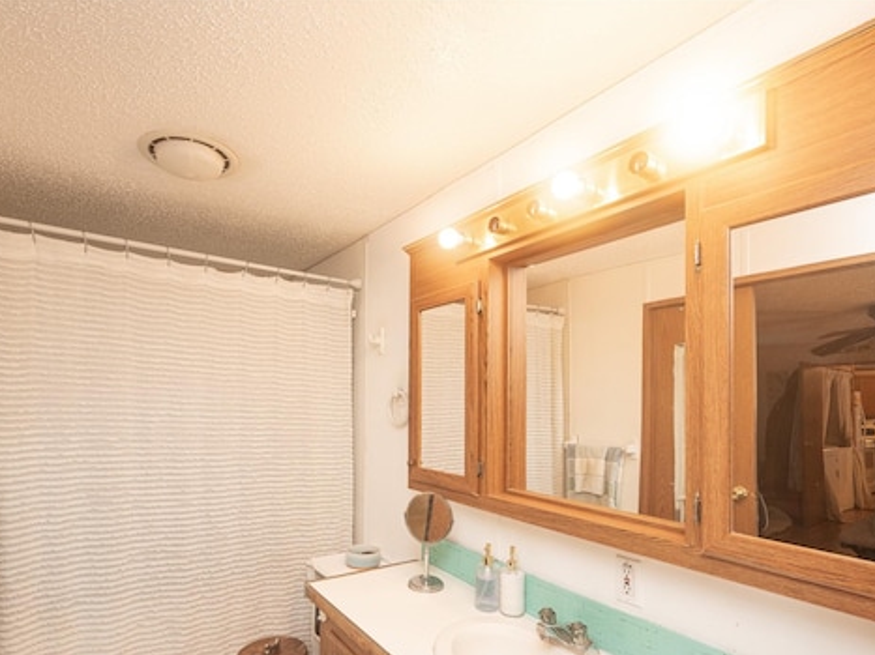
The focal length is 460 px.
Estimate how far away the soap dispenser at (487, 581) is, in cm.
149.6
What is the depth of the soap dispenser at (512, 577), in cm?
143.1
